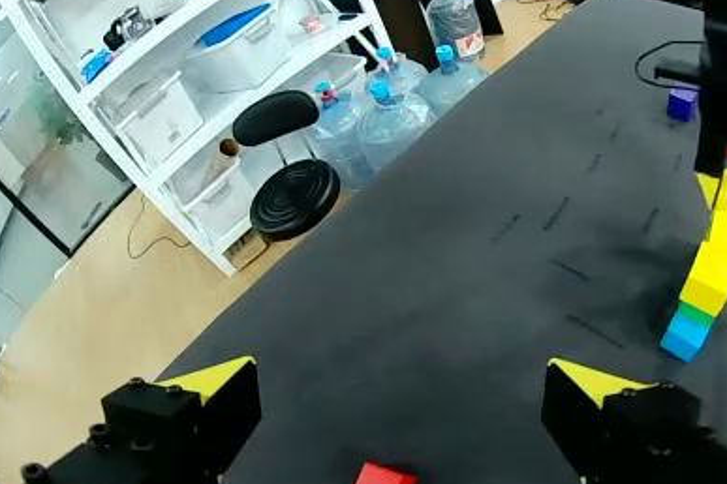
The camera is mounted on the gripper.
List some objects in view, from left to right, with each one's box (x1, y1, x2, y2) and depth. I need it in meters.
white plastic bin: [116, 73, 203, 167], 1.158 m
white storage shelf: [148, 15, 370, 188], 1.443 m
white plastic bin: [178, 158, 254, 244], 1.454 m
white plastic bin: [184, 6, 289, 94], 1.255 m
black stool: [233, 90, 340, 242], 1.198 m
large water bottle: [310, 83, 372, 189], 1.378 m
large water bottle: [359, 81, 434, 171], 1.256 m
large water bottle: [368, 47, 426, 98], 1.398 m
large water bottle: [417, 45, 487, 116], 1.301 m
purple cube: [667, 88, 699, 122], 0.355 m

